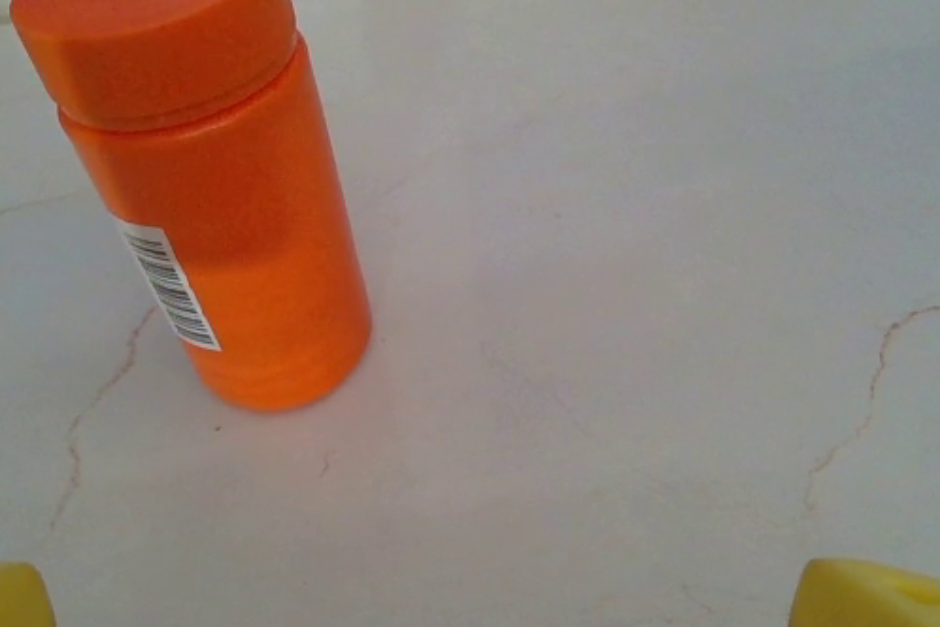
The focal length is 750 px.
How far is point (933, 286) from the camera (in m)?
0.202
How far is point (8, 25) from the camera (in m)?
0.395
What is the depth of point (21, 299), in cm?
24.5
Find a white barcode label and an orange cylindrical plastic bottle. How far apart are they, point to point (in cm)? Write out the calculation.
White barcode label: at (148, 240), depth ≈ 15.6 cm
Orange cylindrical plastic bottle: at (155, 31), depth ≈ 12.2 cm
Difference in the image plane ≈ 3.4 cm
Depth difference = 15.6 − 12.2 = 3.4 cm
Total distance = √(difference in the image plane² + depth difference²) = √(3.4² + 3.4²) = 4.8 cm
